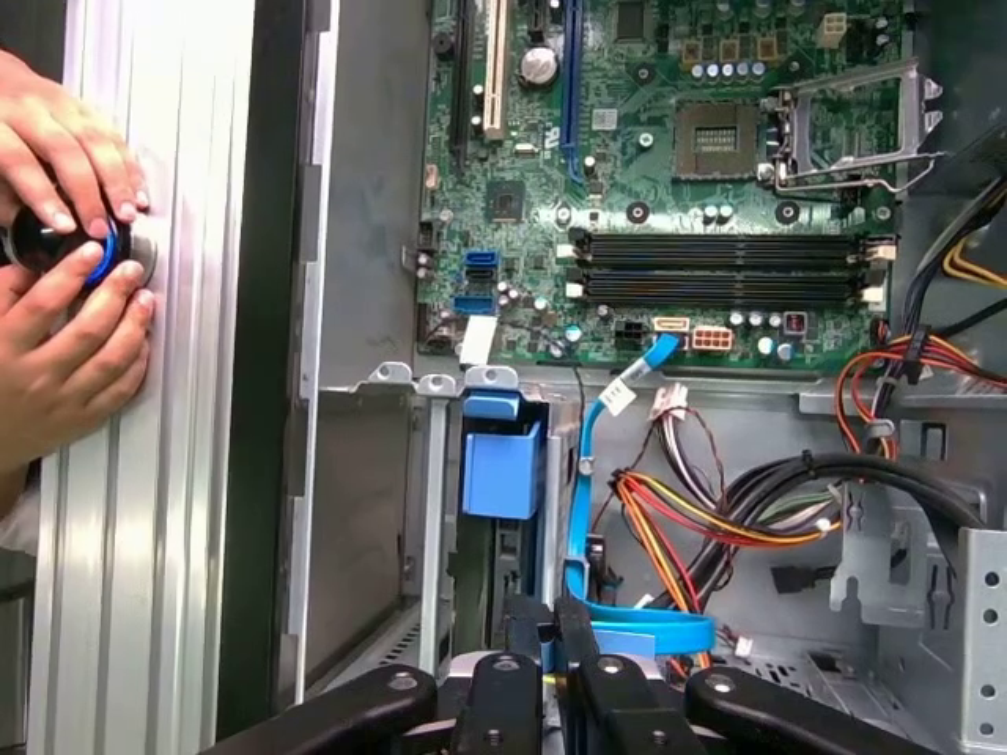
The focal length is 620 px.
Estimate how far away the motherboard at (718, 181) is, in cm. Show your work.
Real span ≈ 23.9 cm
Opposite edges: (423, 172), (901, 188)
Span in the image = √((901 − 423)² + (188 − 172)²) = 478 px
Depth = focal length × real span / span in the image = 620 × 23.9 / 478 = 31.0 cm
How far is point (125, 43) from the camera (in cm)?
41.1
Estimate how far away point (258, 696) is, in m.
0.19
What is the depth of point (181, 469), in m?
0.40
